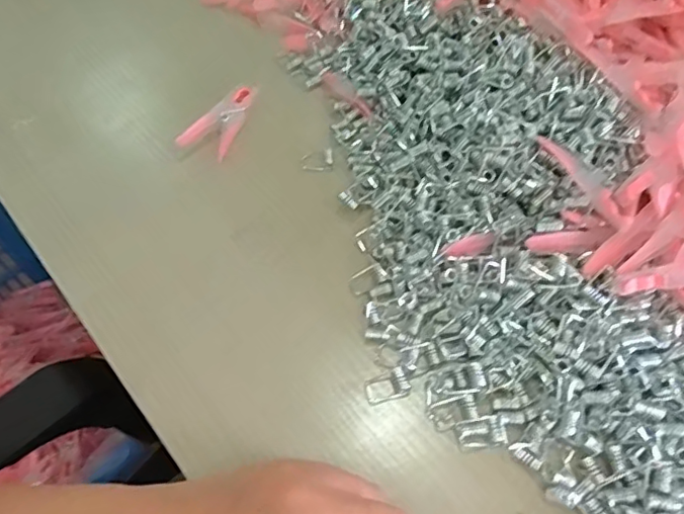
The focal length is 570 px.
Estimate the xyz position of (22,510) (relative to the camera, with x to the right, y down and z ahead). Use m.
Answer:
(-0.144, 0.115, 0.258)

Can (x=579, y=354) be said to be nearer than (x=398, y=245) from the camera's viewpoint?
Yes

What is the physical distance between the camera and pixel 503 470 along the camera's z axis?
287mm

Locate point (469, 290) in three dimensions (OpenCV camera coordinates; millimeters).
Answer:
(74, 20, 329)

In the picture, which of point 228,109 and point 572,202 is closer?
point 572,202

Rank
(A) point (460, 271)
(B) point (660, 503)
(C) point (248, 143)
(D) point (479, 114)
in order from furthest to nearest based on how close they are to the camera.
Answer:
(C) point (248, 143) > (D) point (479, 114) > (A) point (460, 271) > (B) point (660, 503)

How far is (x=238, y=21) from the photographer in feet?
1.626

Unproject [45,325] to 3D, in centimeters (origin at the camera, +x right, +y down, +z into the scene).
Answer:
(-42.9, 9.9, 82.6)

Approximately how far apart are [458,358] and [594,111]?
180 mm

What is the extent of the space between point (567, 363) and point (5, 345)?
2.503ft

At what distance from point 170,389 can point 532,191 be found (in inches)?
9.54

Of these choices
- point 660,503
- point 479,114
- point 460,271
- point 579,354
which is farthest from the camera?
point 479,114

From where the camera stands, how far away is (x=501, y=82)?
38.3 centimetres

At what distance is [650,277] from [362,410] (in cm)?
17.0

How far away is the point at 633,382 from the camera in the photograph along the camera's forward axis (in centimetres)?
29.0

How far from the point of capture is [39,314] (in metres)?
0.844

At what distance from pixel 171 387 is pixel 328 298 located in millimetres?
102

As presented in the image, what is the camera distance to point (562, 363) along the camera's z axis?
29.9 cm

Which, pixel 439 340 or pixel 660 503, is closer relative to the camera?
pixel 660 503

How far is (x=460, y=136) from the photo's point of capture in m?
0.374

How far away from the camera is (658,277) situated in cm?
30.6

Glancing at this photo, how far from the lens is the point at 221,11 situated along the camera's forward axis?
0.505 meters
